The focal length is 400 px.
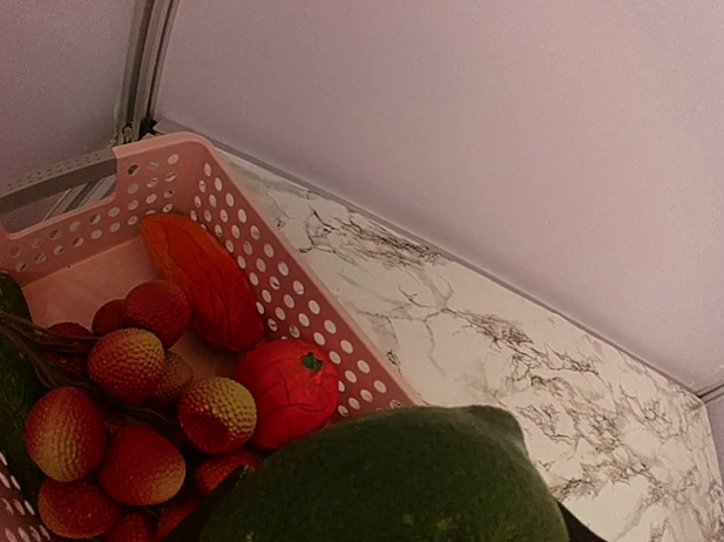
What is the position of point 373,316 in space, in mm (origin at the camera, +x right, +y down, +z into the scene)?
(10, 39, 340)

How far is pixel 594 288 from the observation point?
48.1cm

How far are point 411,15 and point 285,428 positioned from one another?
317 mm

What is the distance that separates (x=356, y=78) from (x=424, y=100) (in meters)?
0.065

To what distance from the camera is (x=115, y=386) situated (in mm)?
153

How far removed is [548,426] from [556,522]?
367mm

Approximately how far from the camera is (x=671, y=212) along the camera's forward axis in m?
0.371

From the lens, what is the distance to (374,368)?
0.716 feet

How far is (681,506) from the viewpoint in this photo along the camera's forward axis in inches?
15.83

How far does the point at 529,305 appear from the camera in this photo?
1.534ft

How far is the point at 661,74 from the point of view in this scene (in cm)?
26.5

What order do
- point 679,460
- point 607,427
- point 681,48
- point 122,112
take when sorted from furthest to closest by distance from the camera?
1. point 679,460
2. point 607,427
3. point 122,112
4. point 681,48

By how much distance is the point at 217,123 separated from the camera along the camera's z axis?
375mm

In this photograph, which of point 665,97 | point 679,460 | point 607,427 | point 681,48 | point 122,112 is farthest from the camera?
point 679,460

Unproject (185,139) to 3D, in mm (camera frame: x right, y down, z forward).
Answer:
(-117, -87, 235)

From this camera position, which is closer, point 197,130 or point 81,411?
point 81,411

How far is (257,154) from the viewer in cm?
40.0

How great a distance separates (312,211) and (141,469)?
0.285 meters

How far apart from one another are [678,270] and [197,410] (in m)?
0.586

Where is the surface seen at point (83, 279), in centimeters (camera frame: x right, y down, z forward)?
(-19.4, 0.5, 23.0)

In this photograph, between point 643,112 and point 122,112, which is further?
point 122,112

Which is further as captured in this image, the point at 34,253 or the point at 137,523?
the point at 34,253

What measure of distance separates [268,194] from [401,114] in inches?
5.76
